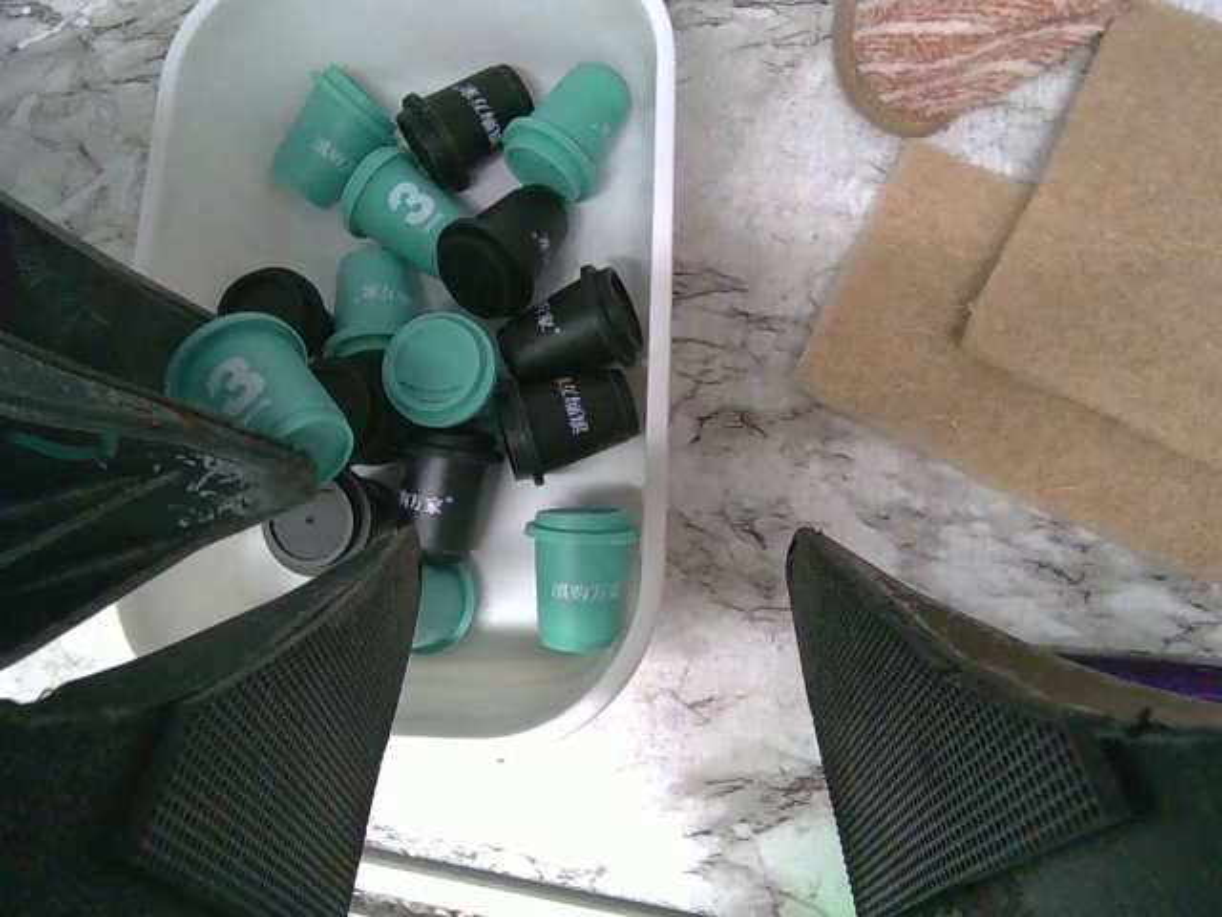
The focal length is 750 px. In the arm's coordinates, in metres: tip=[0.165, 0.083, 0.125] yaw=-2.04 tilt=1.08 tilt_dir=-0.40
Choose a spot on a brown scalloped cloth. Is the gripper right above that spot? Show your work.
Brown scalloped cloth: at (919, 62)
Spot straight below the gripper: (636, 576)
Gap right in the picture ≈ 0.102 m
Gap up in the picture ≈ 0.179 m
Picture right, in the arm's axes = (cos(yaw), sin(yaw)) = (cos(-2.04), sin(-2.04)) = (-0.452, -0.892)
Picture up, in the arm's axes = (-sin(yaw), cos(yaw)) = (0.892, -0.452)
Move = gap right × picture right + gap up × picture up = 0.102 × (-0.452, -0.892) + 0.179 × (0.892, -0.452) = (0.114, -0.172) m
New position = tip + move = (0.165, 0.083) + (0.114, -0.172) = (0.279, -0.089) m
Length of the move = √(0.114² + (-0.172)²) = 0.206 m
Lined up (within 0.02 m)? 0.206 ≥ 0.02, so no
